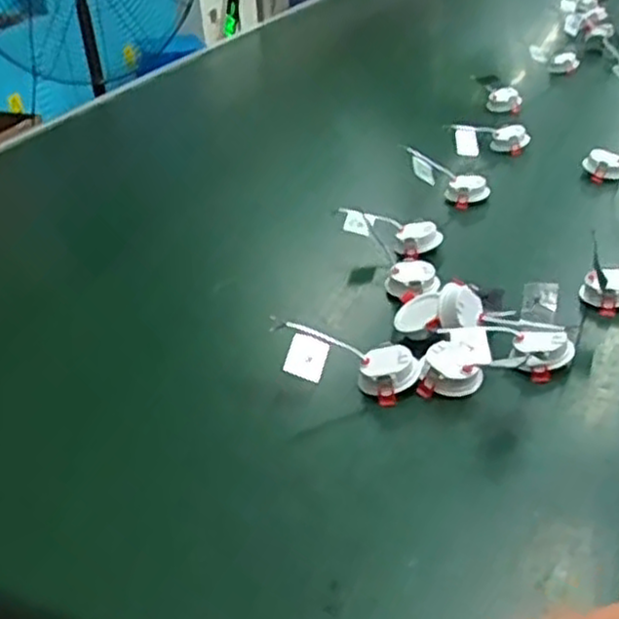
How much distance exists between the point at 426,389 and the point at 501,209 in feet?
1.761

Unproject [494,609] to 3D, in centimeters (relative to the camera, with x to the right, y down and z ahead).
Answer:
(14.8, 23.9, 60.0)

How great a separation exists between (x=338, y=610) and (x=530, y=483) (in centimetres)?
23.3

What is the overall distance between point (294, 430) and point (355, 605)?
0.254 meters

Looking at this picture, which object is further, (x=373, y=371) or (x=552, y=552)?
(x=373, y=371)

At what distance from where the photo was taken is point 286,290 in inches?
48.48

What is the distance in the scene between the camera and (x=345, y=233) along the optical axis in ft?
3.914

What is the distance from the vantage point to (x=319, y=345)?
858 millimetres

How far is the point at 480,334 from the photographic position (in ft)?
2.912

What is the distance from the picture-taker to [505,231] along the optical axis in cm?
124.2

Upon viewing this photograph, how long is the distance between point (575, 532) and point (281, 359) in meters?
0.353

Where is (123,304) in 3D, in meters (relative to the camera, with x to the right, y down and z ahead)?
(-0.248, -0.006, 1.037)

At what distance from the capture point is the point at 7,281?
1.132 metres

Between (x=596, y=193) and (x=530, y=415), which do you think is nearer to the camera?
(x=530, y=415)

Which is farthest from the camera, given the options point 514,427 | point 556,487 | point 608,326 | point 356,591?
point 608,326

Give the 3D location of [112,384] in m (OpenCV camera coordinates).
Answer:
(-0.254, 0.098, 1.005)

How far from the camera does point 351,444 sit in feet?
2.594

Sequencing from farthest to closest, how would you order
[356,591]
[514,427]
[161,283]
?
[161,283] > [514,427] > [356,591]

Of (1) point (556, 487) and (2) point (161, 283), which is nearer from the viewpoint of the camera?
(1) point (556, 487)

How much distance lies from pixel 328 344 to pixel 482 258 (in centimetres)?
50.7

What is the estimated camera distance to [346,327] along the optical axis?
96.4 cm

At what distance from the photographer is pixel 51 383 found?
99.5 cm

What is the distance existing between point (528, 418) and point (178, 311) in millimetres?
493
